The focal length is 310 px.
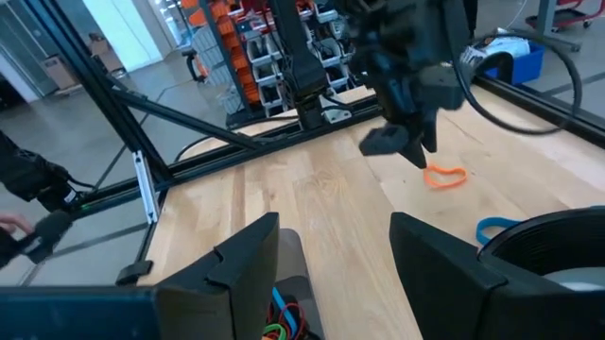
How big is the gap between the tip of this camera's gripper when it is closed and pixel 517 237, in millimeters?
148

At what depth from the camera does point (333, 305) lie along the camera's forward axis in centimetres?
36.1

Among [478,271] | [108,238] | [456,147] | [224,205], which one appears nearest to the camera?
[478,271]

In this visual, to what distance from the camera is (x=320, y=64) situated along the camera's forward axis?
1.967ft

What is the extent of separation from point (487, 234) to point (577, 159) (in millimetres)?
193

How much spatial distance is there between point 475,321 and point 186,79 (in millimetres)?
4689

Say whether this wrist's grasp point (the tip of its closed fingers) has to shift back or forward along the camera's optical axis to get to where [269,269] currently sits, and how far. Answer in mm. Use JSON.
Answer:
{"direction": "back", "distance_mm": 19}

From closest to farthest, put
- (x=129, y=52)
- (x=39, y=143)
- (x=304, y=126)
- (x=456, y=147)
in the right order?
(x=456, y=147)
(x=304, y=126)
(x=39, y=143)
(x=129, y=52)

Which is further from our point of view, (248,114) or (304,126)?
(248,114)

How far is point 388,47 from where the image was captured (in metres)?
0.328

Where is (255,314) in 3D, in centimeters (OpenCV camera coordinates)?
(-1.2, 3.6, 7.7)

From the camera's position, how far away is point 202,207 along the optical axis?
595 millimetres

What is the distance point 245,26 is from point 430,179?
201.2cm

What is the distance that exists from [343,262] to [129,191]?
54.0 cm

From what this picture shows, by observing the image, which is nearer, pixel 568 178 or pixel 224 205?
pixel 568 178

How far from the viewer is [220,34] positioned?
2.301m

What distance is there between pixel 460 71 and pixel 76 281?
7.315 ft

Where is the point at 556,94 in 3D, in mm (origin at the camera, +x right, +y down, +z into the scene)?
(1630, -496, 1947)

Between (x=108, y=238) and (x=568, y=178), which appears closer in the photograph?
(x=568, y=178)

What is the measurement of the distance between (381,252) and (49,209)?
27.92 inches

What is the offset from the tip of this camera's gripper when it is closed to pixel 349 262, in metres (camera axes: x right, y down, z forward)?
(0.049, 0.101, 0.293)

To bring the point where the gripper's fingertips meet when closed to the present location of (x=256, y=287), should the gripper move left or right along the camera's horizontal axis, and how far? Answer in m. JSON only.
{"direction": "left", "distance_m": 0.022}

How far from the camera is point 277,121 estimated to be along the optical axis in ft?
2.558

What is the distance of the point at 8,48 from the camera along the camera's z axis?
472.5 centimetres

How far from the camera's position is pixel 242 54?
93.63 inches

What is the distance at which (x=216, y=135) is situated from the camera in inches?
25.24

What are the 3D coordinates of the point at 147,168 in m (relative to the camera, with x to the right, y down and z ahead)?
(-0.326, -0.006, 0.634)
